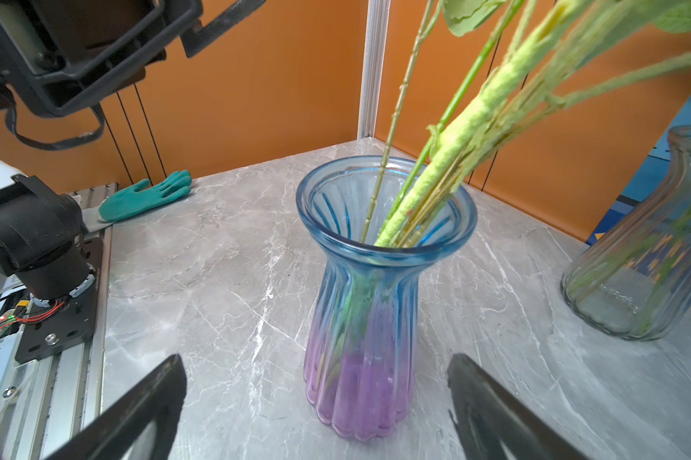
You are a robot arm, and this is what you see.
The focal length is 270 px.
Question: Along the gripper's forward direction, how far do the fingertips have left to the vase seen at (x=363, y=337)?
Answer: 64 mm.

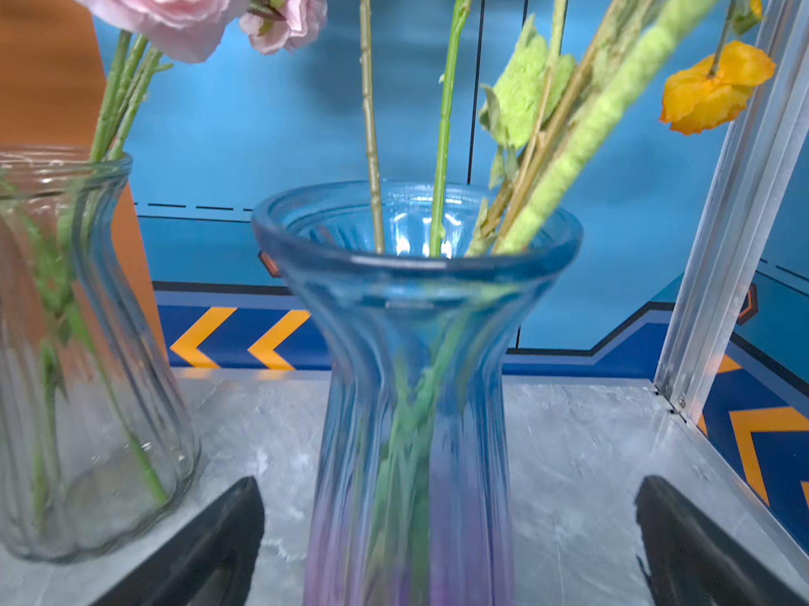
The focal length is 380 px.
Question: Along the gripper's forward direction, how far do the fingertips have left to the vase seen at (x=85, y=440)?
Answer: 94 mm.

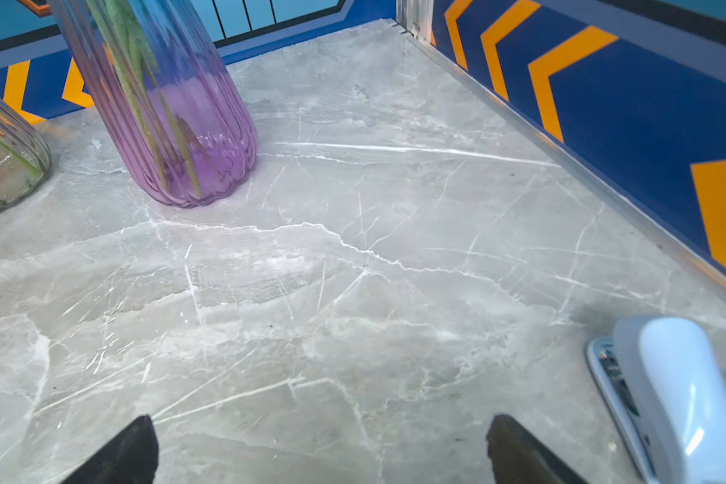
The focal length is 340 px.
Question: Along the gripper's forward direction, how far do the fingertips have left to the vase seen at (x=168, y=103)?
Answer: 189 mm.

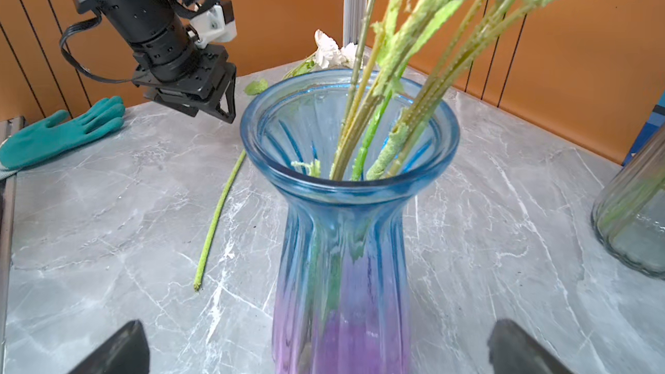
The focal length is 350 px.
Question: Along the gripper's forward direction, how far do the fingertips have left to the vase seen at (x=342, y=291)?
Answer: 68 mm.

